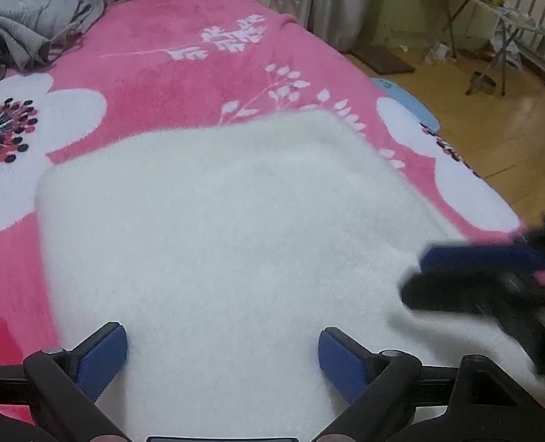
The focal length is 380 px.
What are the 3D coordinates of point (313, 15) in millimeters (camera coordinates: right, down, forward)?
(217, -968, 1626)

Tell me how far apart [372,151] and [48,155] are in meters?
0.254

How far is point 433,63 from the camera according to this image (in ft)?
5.956

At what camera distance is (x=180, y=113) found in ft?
1.071

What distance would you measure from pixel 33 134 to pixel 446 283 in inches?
13.31

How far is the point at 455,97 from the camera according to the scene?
5.261 ft

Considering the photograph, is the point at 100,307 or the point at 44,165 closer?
the point at 100,307

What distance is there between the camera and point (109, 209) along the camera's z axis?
7.66 inches

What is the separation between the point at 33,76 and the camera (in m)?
0.358

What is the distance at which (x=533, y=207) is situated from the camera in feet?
3.899

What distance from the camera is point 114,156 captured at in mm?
226

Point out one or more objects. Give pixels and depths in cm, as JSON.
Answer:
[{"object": "white fluffy garment", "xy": [221, 224], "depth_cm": 18.6}]

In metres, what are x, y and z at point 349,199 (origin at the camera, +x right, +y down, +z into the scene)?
(0.042, -0.012, 0.207)

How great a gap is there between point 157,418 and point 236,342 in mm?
44

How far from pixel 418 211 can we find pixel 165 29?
40.0 centimetres

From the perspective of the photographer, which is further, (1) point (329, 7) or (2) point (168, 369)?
(1) point (329, 7)

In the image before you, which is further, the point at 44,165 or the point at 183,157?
the point at 44,165

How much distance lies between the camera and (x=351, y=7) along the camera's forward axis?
4.831ft
